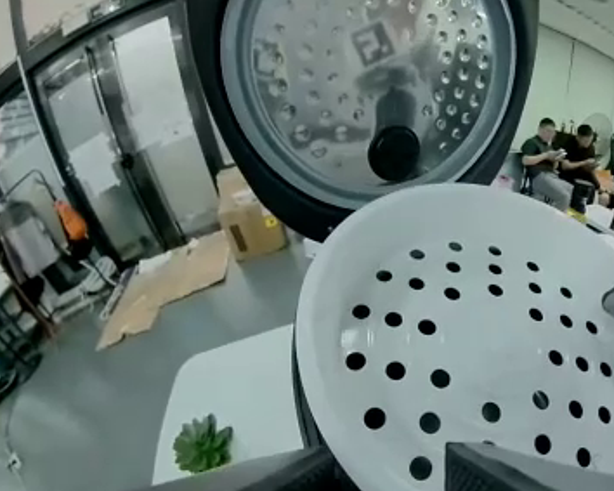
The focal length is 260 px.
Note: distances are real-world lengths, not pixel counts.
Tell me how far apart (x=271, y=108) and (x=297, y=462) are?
199 mm

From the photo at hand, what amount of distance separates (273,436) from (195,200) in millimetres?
3038

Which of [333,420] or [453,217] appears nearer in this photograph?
[333,420]

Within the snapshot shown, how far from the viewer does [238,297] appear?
6.463ft

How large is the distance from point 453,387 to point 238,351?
391 mm

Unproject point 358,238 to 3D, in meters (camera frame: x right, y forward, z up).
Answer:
(0.030, 0.156, 0.005)

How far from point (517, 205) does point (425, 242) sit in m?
0.077

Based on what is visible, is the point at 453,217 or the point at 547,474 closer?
the point at 547,474

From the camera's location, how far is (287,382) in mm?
344

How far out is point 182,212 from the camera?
302.1cm

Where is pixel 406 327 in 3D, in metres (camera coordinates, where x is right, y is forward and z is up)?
(0.057, 0.139, -0.047)

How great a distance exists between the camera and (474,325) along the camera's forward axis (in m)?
0.131

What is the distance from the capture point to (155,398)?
53.94 inches

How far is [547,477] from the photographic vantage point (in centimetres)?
3.3

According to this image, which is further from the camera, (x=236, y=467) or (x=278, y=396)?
(x=278, y=396)

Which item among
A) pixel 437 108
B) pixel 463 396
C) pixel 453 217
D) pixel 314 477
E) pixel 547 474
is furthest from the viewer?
pixel 437 108

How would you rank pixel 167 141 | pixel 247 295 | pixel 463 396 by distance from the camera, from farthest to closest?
1. pixel 167 141
2. pixel 247 295
3. pixel 463 396

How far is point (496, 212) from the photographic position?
0.535 ft

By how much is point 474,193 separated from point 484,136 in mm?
91

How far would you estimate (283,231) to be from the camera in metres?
2.422

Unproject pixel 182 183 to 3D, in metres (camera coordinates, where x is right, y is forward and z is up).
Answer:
(-1.311, 2.887, 0.684)

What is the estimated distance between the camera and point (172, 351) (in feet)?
5.487

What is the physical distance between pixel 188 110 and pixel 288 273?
1940mm
